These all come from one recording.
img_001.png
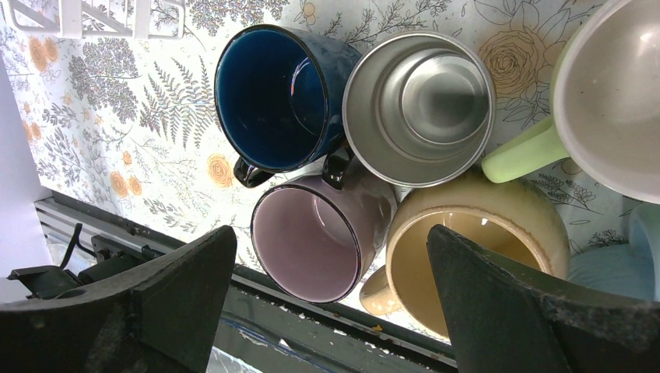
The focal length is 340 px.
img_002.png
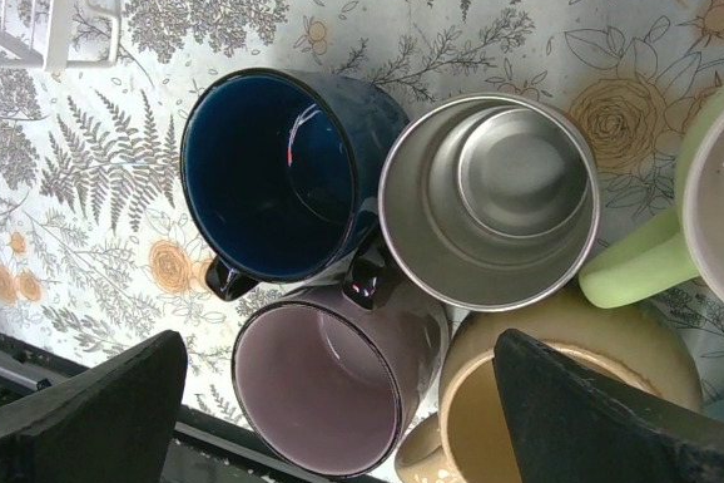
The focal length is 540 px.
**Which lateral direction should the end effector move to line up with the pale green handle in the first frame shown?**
Right.

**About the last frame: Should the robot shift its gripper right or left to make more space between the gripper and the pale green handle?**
Left.

